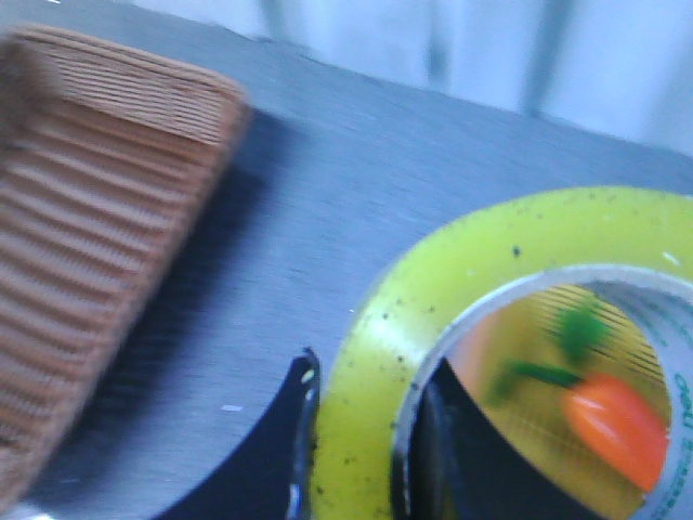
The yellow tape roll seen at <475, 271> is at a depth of 0.085 m.
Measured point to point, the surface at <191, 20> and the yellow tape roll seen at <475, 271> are 0.566 m apart.
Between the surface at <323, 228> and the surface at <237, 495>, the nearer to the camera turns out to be the surface at <237, 495>.
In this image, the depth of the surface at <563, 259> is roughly 0.083 m.
